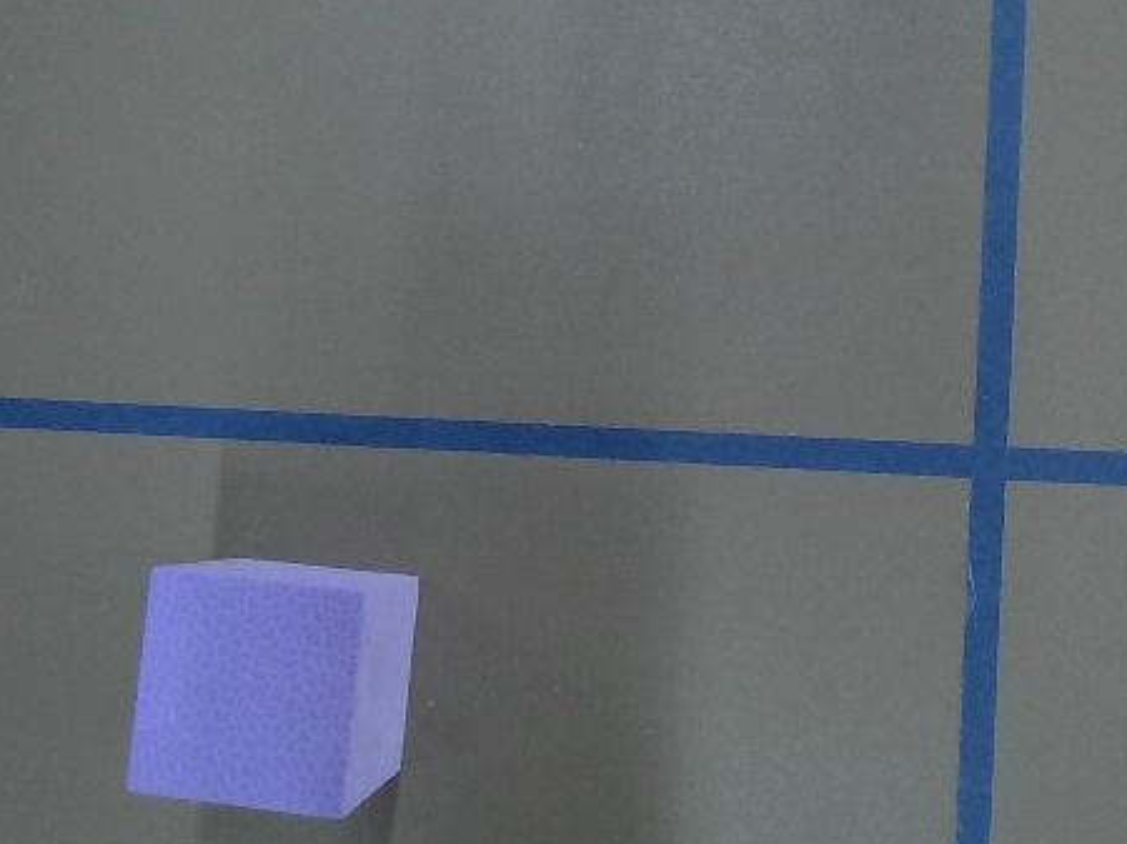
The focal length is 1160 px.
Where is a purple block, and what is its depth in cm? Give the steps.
Location: (271, 697)
Endpoints: (141, 673), (405, 700)
Size in pixels = √((405 − 141)² + (700 − 673)²) = 265 px
Real size ≈ 7.7 cm
Distance from the camera = focal length × real size ÷ size in pixels = 1160 × 7.7 ÷ 265 = 33.7 cm
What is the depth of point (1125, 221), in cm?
34.8
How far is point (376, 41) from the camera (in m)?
0.374
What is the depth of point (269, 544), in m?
0.371
